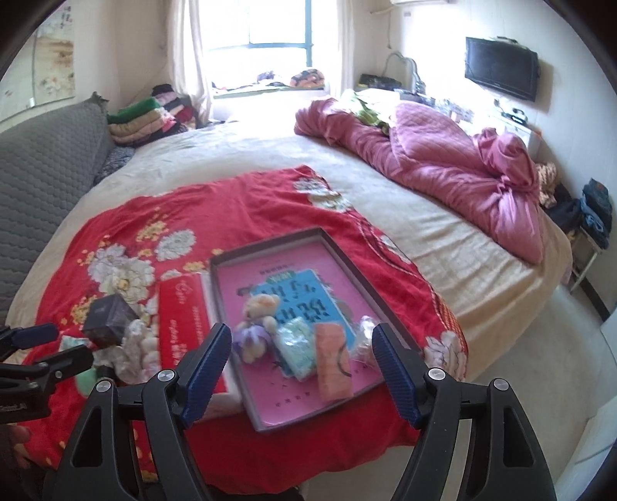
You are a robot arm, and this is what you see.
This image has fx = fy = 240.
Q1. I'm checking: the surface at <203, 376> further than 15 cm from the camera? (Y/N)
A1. N

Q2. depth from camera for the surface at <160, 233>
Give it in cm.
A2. Roughly 52 cm from the viewpoint.

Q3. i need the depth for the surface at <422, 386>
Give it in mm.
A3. Its depth is about 69 mm.

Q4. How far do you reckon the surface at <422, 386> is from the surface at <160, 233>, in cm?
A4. approx 62 cm

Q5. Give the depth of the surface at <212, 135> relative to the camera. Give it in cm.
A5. Estimated at 125 cm.

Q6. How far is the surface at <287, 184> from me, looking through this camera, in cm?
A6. The camera is 67 cm from the surface at <287, 184>.

